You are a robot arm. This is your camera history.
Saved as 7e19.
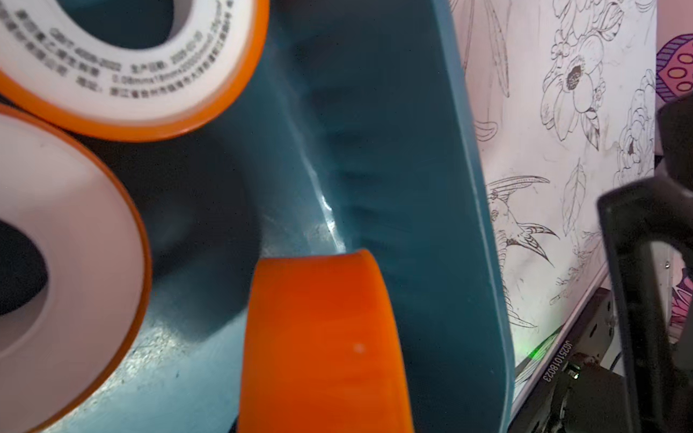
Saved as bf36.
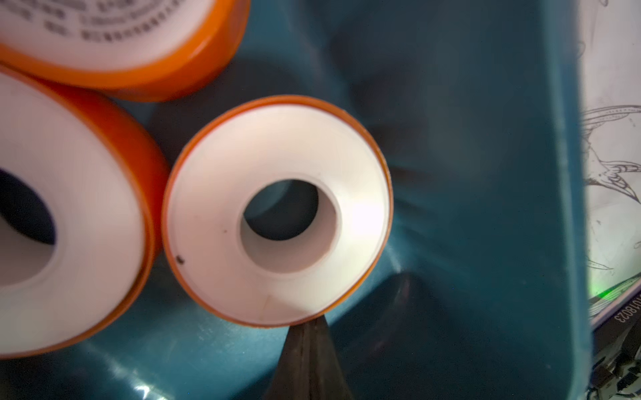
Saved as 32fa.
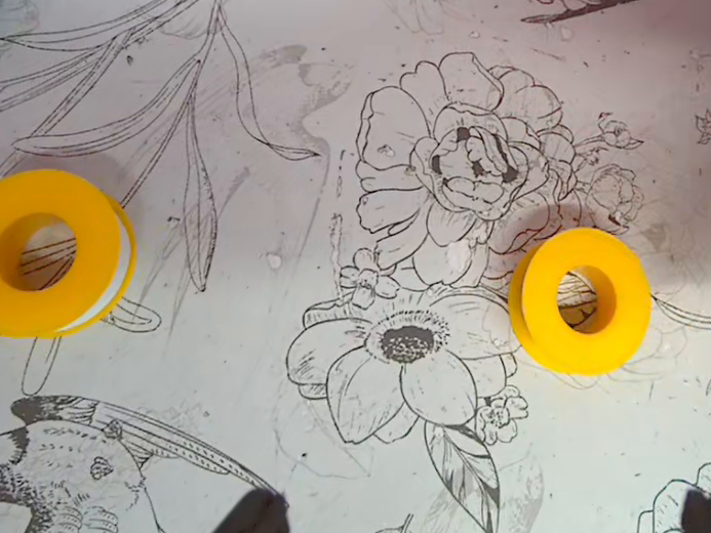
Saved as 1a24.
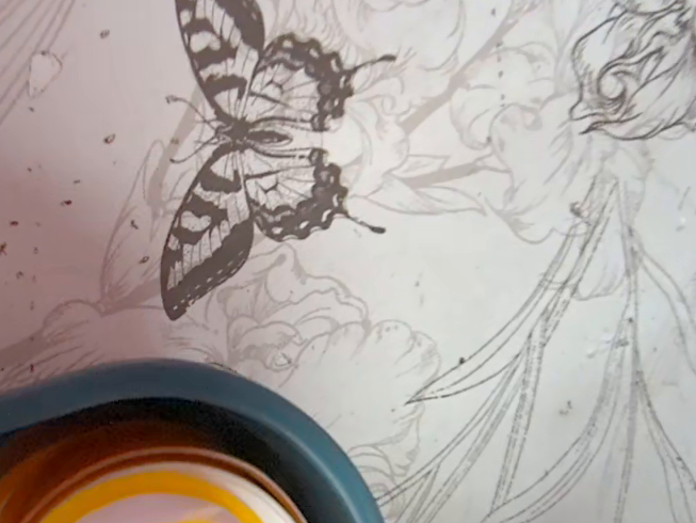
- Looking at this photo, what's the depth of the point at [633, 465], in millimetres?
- 249mm
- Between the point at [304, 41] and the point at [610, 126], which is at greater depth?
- the point at [610, 126]
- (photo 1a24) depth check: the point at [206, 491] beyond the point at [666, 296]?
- no
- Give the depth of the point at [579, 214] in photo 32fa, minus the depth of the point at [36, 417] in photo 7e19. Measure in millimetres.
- 240mm
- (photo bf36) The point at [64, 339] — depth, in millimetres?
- 61mm
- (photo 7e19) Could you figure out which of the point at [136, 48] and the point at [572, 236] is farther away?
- the point at [572, 236]
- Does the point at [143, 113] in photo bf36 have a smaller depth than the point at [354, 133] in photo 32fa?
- yes
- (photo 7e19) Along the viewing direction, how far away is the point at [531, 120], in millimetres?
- 241mm
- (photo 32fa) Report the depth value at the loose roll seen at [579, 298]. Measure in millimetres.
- 312mm
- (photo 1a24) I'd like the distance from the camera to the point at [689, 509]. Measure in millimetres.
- 259mm
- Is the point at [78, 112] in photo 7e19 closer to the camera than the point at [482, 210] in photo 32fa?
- yes
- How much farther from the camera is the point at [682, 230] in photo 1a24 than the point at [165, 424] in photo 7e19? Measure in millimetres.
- 129mm
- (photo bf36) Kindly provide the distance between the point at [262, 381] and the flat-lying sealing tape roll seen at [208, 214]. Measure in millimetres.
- 98mm
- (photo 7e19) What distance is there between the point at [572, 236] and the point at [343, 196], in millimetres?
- 259mm
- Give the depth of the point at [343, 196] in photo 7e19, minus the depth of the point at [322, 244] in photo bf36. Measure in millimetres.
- 62mm
